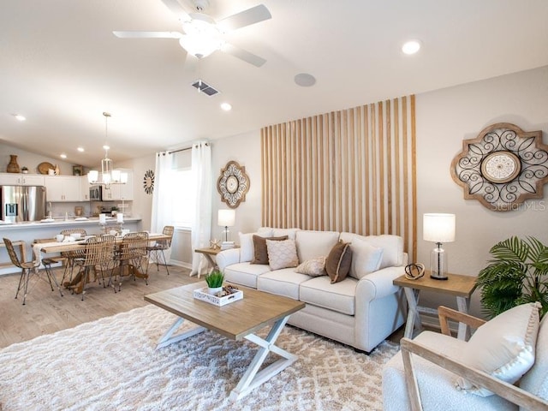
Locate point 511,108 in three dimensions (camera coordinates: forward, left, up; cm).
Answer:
(275, -222, 91)

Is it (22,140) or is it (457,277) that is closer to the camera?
(457,277)

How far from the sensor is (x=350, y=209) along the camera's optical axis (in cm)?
378

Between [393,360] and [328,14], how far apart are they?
2.48 metres

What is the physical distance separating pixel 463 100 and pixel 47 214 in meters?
9.52

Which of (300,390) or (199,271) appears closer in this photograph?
(300,390)

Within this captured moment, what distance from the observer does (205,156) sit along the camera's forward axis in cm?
559

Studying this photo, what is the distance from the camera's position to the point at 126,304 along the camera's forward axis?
13.0ft

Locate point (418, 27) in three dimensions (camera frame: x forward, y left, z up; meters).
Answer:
(2.34, -1.15, 1.42)

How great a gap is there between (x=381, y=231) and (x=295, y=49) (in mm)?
2213

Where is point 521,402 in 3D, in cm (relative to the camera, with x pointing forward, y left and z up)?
(109, -92, -73)

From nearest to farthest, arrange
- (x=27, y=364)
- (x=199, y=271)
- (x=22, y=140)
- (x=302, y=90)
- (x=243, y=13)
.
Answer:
(x=243, y=13) → (x=27, y=364) → (x=302, y=90) → (x=199, y=271) → (x=22, y=140)

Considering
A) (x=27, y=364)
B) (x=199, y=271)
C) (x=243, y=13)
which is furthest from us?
(x=199, y=271)

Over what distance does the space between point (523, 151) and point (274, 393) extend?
117 inches

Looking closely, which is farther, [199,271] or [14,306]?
[199,271]

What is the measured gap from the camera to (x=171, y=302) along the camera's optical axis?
2574mm

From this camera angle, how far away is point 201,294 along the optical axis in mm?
2623

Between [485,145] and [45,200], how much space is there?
30.6 feet

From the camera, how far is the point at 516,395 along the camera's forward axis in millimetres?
1104

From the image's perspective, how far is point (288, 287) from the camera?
311 cm

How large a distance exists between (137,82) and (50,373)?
323 cm

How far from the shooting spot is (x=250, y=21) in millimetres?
1906

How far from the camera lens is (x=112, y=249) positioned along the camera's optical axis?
4570mm
